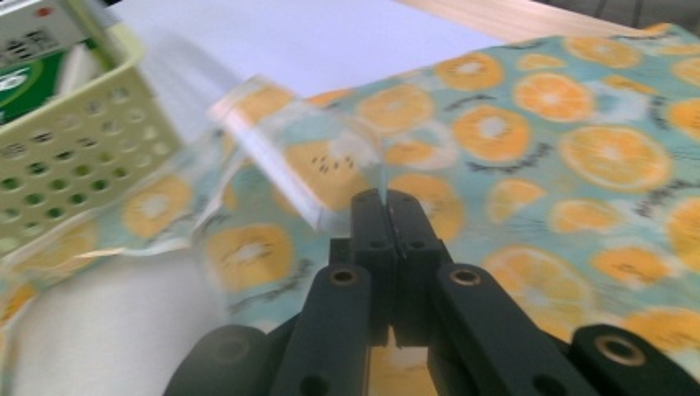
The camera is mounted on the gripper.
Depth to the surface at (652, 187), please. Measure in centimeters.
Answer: about 18.6 centimeters
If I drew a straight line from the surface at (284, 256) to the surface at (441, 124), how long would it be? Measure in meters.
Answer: about 0.131 meters
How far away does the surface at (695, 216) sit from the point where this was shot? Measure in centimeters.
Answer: about 17.3 centimeters
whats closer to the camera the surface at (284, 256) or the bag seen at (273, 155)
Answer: the bag seen at (273, 155)
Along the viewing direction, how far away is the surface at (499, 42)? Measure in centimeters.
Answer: about 29.5 centimeters
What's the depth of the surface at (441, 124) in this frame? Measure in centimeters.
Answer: about 23.4 centimeters
